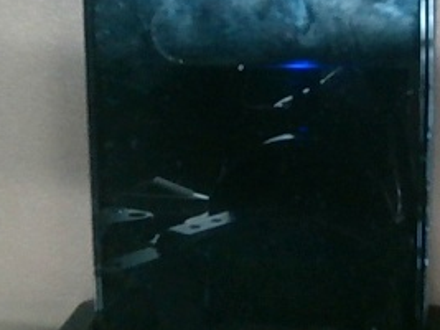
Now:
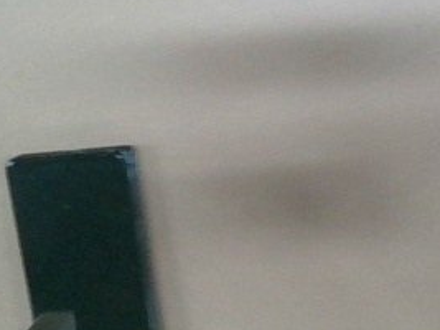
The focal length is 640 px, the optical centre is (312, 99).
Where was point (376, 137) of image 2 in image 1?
out of view
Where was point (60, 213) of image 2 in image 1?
out of view
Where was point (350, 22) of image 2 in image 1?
out of view
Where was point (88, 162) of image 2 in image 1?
out of view
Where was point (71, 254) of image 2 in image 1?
out of view
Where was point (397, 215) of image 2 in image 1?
out of view
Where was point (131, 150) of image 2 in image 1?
out of view
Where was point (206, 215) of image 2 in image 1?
out of view
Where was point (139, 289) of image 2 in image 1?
out of view
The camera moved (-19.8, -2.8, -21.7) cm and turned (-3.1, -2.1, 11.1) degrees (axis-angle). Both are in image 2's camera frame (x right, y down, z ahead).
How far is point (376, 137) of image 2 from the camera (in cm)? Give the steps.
Match in image 1: out of view, so can't triangulate
Depth by eye ≈ 35.4 cm
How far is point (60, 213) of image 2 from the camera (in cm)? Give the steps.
Match in image 1: out of view, so can't triangulate
Depth by eye ≈ 35.9 cm
